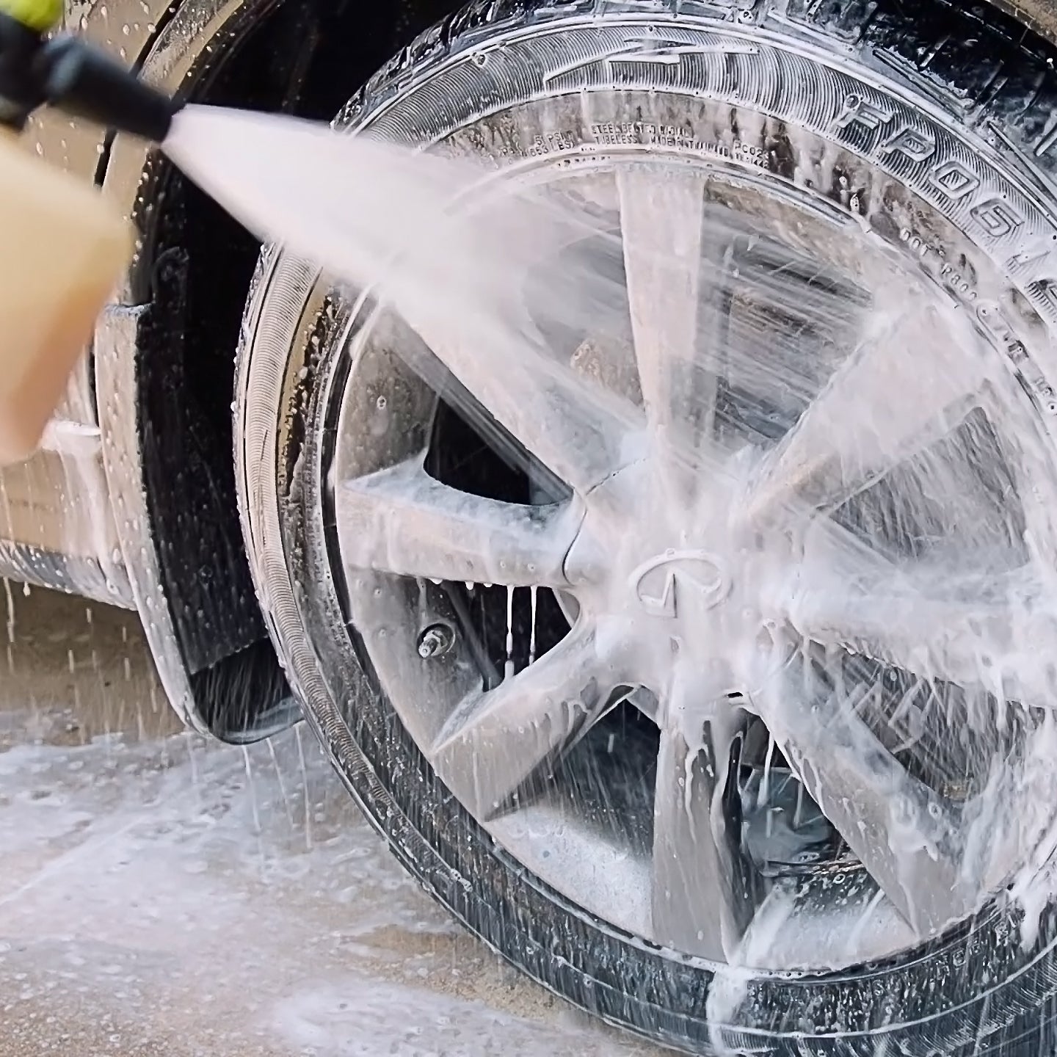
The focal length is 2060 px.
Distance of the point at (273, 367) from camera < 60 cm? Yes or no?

no

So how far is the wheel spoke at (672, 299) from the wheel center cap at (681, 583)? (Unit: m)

0.176 m

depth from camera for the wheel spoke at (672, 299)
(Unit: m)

1.217 m

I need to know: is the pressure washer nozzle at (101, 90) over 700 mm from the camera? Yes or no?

yes

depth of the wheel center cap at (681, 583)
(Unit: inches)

49.9 in

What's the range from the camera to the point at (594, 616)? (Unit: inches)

51.9 in

